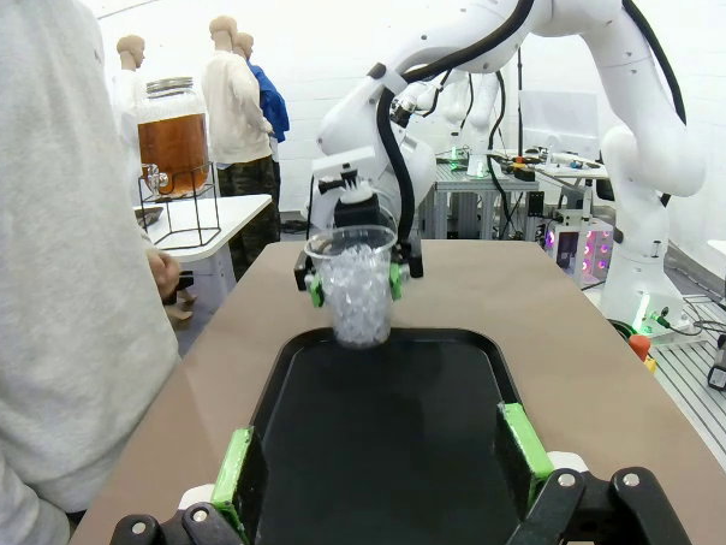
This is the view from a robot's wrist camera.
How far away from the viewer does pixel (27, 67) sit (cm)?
28.2 centimeters
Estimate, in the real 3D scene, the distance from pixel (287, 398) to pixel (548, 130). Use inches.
91.6 inches
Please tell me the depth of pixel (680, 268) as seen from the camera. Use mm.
2681 millimeters
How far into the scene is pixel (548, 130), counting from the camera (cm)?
224.7 centimeters
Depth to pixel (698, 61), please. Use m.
2.094 meters
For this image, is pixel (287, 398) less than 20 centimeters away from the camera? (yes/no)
no
